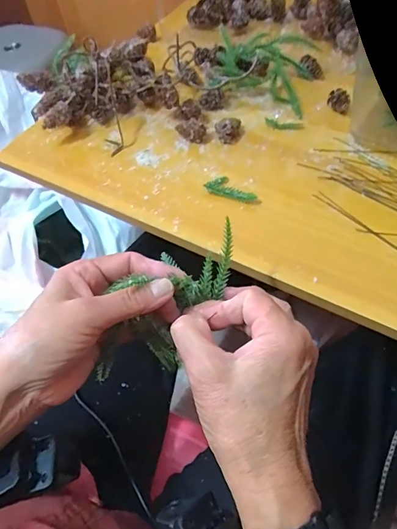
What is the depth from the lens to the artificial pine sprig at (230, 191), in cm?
40.4
